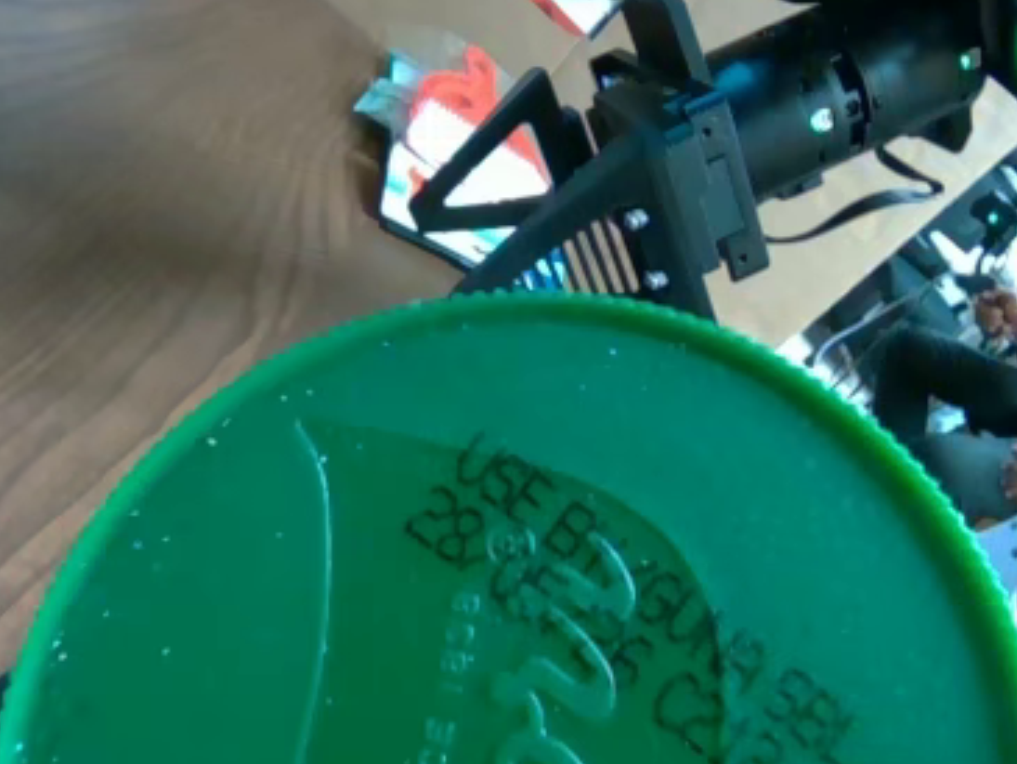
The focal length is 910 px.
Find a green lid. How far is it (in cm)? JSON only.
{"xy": [522, 559], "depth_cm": 6.4}
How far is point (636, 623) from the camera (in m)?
0.06
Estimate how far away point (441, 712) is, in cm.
6.1
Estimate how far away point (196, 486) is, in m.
0.06
